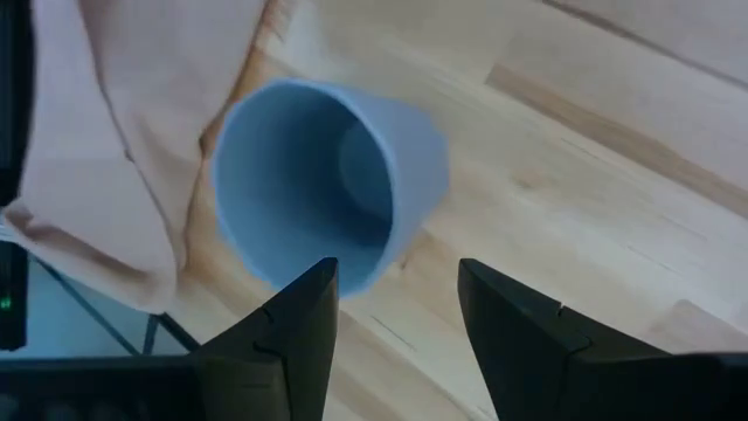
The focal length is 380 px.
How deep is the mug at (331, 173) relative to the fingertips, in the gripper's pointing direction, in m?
0.129 m
